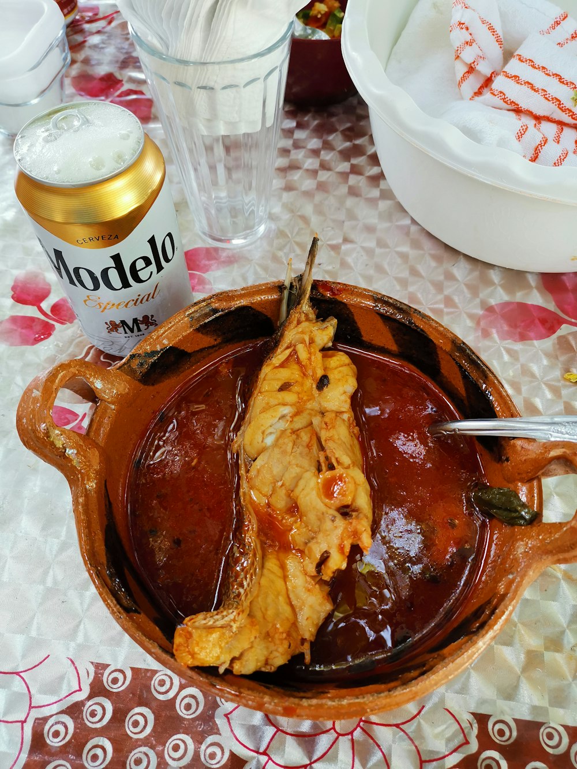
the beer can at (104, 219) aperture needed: 0.064m.
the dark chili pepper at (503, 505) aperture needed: 0.015m.
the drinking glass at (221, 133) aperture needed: 0.067m.
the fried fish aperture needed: 0.059m.
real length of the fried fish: 0.195m.
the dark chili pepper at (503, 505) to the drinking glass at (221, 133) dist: 0.266m.
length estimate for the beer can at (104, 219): 0.111m.
